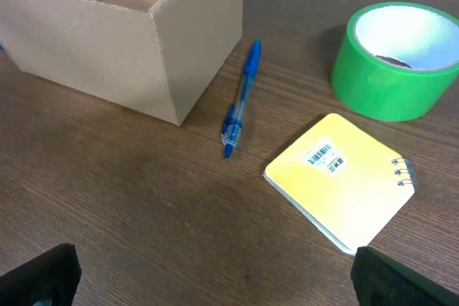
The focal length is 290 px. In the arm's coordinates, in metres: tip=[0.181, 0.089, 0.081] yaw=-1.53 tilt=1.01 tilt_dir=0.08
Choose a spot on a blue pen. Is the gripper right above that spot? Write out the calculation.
Blue pen: pixel (232, 127)
Spot straight below the gripper: (226, 295)
Gap right in the picture: about 0.007 m
Gap up in the picture: about 0.121 m
Picture right, in the arm's axes = (cos(yaw), sin(yaw)) = (cos(-1.53), sin(-1.53)) = (0.041, -0.999)
Picture up, in the arm's axes = (-sin(yaw), cos(yaw)) = (0.999, 0.041)
Move = gap right * picture right + gap up * picture up = 0.007 * (0.041, -0.999) + 0.121 * (0.999, 0.041) = (0.121, -0.002) m
Target = tip + move = (0.181, 0.089) + (0.121, -0.002) = (0.302, 0.087) m
Distance to move = sqrt(0.121^2 + (-0.002)^2) = 0.121 m
Lined up (within 0.02 m)? 0.121 >= 0.02, so no
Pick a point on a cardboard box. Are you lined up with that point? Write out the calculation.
Cardboard box: pixel (135, 48)
Spot straight below the gripper: (226, 295)
Gap right in the picture: about -0.054 m
Gap up in the picture: about 0.136 m
Picture right, in the arm's axes = (cos(yaw), sin(yaw)) = (cos(-1.53), sin(-1.53)) = (0.041, -0.999)
Picture up, in the arm's axes = (-sin(yaw), cos(yaw)) = (0.999, 0.041)
Move = gap right * picture right + gap up * picture up = -0.054 * (0.041, -0.999) + 0.136 * (0.999, 0.041) = (0.134, 0.060) m
Target = tip + move = (0.181, 0.089) + (0.134, 0.060) = (0.315, 0.149) m
Distance to move = sqrt(0.134^2 + 0.060^2) = 0.147 m
Lined up (within 0.02 m)? 0.147 >= 0.02, so no
